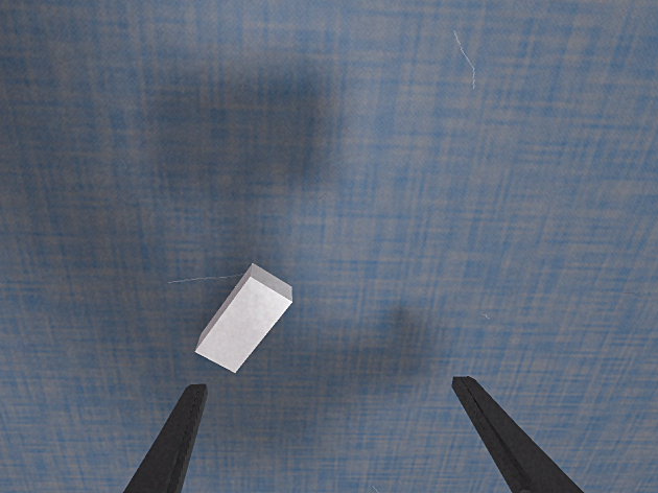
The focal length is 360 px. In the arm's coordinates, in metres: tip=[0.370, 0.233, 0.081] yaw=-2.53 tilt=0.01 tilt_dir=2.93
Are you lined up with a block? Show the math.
Block: pixel (244, 318)
Going straight down, the gripper lands at: (314, 290)
Gap right in the picture ≈ -0.031 m
Gap up in the picture ≈ -0.005 m
Picture right, in the arm's axes = (cos(yaw), sin(yaw)) = (cos(-2.53), sin(-2.53)) = (-0.819, -0.574)
Picture up, in the arm's axes = (-sin(yaw), cos(yaw)) = (0.574, -0.819)
Move = gap right * picture right + gap up * picture up = -0.031 * (-0.819, -0.574) + (-0.005) * (0.574, -0.819) = (0.023, 0.022) m
Goal = tip + move = (0.370, 0.233) + (0.023, 0.022) = (0.393, 0.255) m
Distance to move = sqrt(0.023^2 + 0.022^2) = 0.032 m
Lined up (within 0.02 m)? 0.032 >= 0.02, so no
